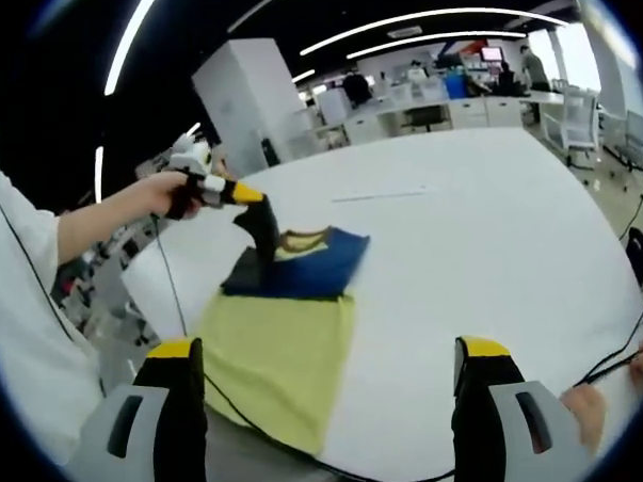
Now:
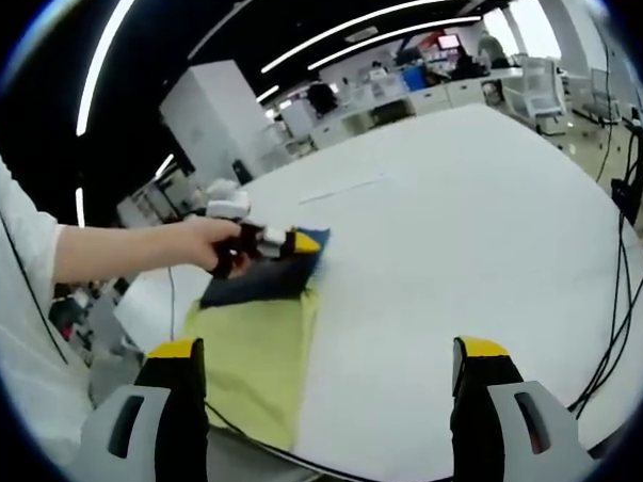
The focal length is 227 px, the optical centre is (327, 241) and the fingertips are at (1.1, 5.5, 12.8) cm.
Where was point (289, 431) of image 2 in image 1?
[318, 435]
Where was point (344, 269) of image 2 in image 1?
[380, 276]
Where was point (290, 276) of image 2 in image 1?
[325, 279]
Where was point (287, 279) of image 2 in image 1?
[322, 281]
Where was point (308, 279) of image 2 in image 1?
[346, 286]
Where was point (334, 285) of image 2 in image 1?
[371, 292]
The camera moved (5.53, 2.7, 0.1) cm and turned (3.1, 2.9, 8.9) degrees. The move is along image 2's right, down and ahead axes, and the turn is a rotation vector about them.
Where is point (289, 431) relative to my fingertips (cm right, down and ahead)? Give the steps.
Match in image 1: (318, 435)
Lens distortion: too large to triangulate
Depth ≈ 17.5 cm
Right of the camera ≈ -4.1 cm
Down from the camera ≈ 20.2 cm
Offset = (right, down, depth) − fingertips = (-4.1, 20.2, 17.5) − (1.1, 5.5, 12.8) = (-5.2, 14.7, 4.7) cm
Would closing now pinch that exact spot? no
